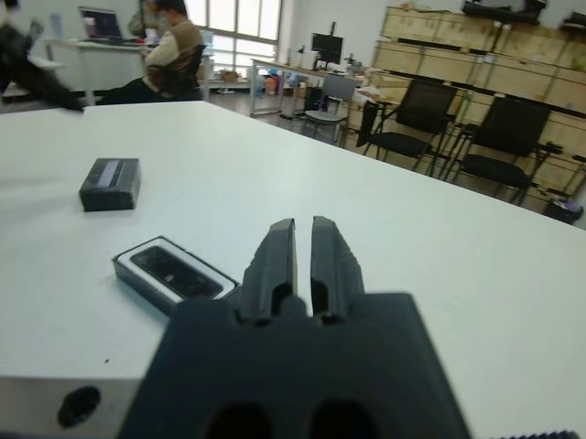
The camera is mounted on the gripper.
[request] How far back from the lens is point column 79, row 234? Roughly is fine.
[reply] 0.28 metres
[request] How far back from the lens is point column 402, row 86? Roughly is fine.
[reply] 2.70 metres
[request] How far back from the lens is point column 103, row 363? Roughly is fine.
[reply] 0.18 metres
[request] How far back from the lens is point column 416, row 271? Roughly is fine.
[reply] 0.33 metres
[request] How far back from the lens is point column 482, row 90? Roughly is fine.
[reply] 2.28 metres
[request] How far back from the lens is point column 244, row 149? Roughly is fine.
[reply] 0.62 metres
